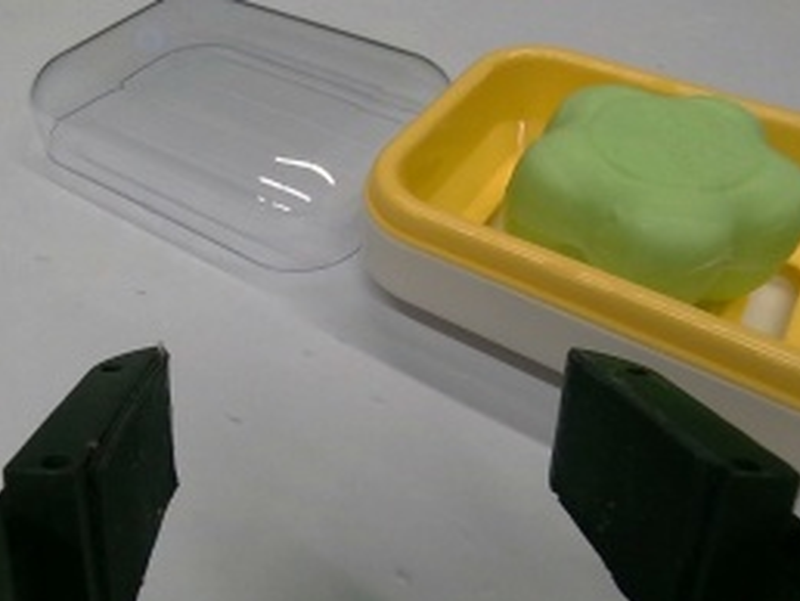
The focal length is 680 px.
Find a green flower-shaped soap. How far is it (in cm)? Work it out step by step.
Location: (655, 193)
Edge pixels: (545, 136), (798, 238)
Size in the image = sqrt((798 - 545)^2 + (238 - 136)^2) = 273 px
Real size: about 5.9 cm
Distance from the camera = focal length * real size / size in the image = 680 * 5.9 / 273 = 14.7 cm
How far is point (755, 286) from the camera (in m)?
0.16
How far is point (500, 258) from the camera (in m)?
0.15
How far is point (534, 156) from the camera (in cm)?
15.6
